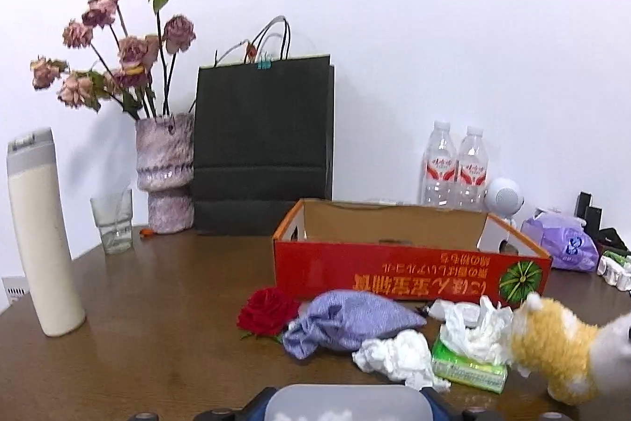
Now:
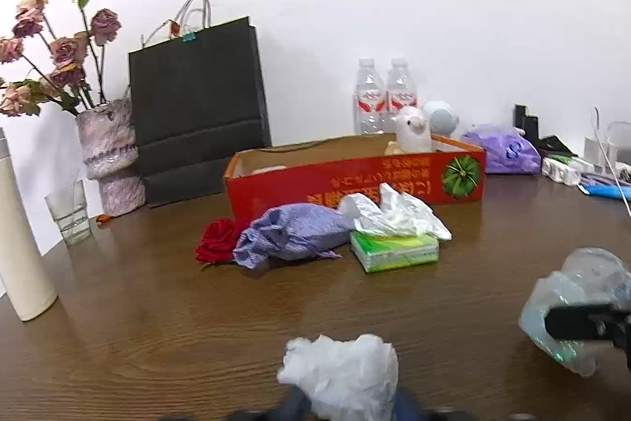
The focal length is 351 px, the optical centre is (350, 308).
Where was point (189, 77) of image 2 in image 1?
[259, 107]
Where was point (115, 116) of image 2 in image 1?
[175, 131]
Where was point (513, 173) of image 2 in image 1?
[569, 269]
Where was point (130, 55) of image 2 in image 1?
[201, 71]
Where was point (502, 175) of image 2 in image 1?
[558, 270]
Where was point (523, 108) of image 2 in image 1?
[588, 196]
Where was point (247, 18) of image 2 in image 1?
[328, 57]
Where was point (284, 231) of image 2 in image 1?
[342, 328]
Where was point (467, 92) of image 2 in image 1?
[536, 172]
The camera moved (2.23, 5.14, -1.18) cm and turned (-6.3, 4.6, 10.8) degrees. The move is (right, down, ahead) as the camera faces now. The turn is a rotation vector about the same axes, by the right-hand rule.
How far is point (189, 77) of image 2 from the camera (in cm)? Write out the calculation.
Same point in image 1: (259, 107)
Lens distortion: too large to triangulate
Depth by eye ≈ 46.4 cm
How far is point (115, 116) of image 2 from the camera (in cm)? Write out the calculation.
Same point in image 1: (175, 131)
Lens distortion: too large to triangulate
Depth by eye ≈ 47.2 cm
